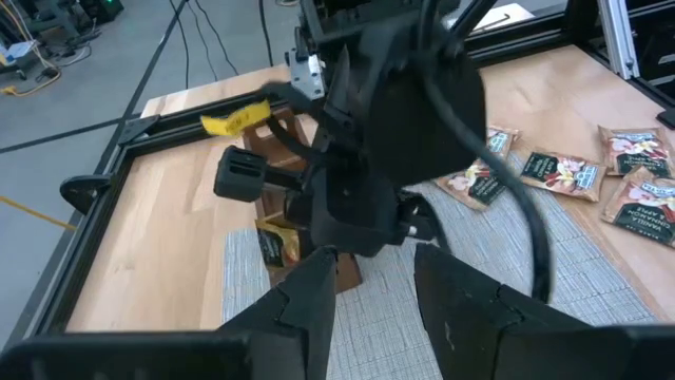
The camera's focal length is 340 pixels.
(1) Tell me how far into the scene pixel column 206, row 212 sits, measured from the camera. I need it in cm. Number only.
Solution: 44.0
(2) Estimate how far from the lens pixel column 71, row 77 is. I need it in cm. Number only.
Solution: 316.4
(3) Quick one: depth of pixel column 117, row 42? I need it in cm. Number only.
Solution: 353.2
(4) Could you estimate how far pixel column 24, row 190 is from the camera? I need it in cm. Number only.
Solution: 209.7
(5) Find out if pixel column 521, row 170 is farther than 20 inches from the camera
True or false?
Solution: false
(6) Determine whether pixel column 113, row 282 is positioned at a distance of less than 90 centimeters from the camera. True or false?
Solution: true
